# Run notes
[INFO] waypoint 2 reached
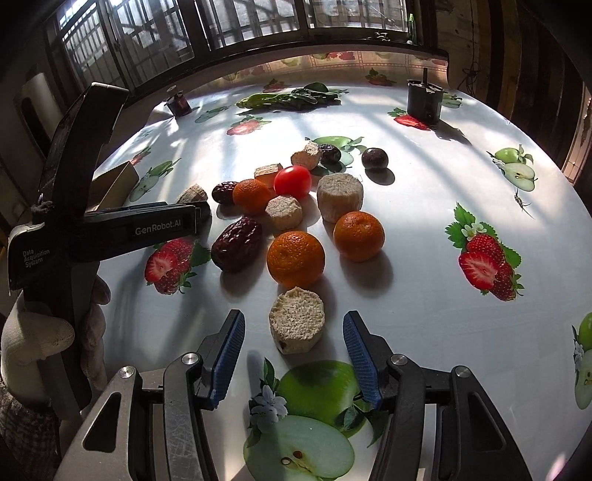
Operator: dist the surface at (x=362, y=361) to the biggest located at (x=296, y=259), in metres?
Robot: 0.066 m.
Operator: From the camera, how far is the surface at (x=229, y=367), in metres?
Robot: 0.087 m.
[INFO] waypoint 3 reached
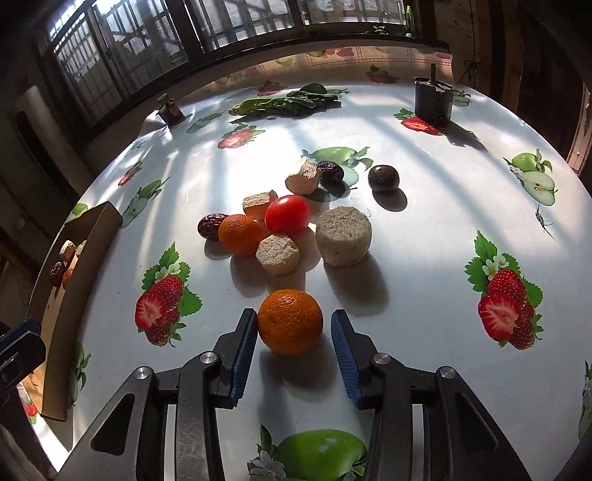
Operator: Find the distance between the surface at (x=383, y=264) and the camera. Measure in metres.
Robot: 0.140 m.
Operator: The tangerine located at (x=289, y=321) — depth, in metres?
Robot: 0.104 m.
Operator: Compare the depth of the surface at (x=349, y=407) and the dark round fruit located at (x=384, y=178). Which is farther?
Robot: The dark round fruit located at (x=384, y=178).
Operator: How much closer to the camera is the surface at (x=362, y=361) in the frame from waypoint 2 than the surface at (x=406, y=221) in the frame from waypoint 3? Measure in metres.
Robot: 0.068 m.
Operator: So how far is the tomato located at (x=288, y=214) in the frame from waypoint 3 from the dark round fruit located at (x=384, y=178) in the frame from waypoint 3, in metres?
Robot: 0.082 m.
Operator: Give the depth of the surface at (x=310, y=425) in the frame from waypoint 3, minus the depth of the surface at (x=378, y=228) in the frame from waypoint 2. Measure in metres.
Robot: -0.038 m.
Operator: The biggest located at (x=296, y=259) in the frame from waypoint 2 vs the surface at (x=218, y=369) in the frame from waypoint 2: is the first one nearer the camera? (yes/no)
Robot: No.
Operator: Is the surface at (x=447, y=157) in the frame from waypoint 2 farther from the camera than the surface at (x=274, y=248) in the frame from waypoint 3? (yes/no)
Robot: Yes.
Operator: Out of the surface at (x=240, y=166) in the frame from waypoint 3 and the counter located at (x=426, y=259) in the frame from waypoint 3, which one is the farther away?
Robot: The surface at (x=240, y=166) in the frame from waypoint 3.
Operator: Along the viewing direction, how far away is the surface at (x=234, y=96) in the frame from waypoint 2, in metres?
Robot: 0.484 m.
